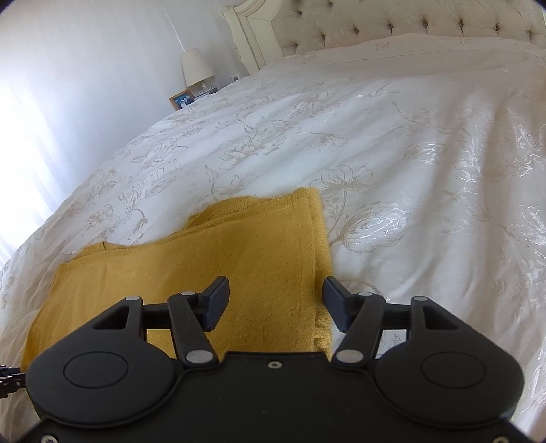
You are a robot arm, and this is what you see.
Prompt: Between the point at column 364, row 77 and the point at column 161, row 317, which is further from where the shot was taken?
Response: The point at column 364, row 77.

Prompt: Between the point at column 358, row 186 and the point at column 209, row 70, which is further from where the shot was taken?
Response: The point at column 209, row 70.

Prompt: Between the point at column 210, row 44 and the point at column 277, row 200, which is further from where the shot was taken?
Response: The point at column 210, row 44.

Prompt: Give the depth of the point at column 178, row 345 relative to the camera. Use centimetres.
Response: 6.1 cm.

